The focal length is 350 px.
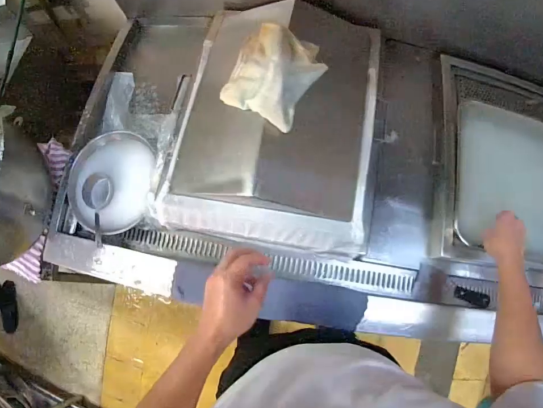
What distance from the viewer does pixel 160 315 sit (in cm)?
145.7

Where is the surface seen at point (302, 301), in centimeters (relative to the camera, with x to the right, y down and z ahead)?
(6.1, 19.6, 68.5)

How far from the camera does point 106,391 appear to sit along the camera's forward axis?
4.576 feet

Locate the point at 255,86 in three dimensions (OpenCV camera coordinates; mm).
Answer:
(-30, -209, 601)

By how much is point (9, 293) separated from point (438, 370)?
2.293m

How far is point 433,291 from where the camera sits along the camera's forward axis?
710mm

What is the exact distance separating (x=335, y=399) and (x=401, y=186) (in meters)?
0.598

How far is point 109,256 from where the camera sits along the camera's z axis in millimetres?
717

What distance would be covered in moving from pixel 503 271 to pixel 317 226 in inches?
13.49

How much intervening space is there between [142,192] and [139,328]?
38.04 inches

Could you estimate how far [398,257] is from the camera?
745mm

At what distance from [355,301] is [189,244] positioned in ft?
1.235

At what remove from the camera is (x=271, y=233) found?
67.9 cm

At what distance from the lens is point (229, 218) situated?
0.660 meters

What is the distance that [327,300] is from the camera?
68.5 cm

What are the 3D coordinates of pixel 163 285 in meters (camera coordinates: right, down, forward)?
(-0.226, 0.165, 0.689)

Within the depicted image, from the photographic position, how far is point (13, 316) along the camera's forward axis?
1.529 metres
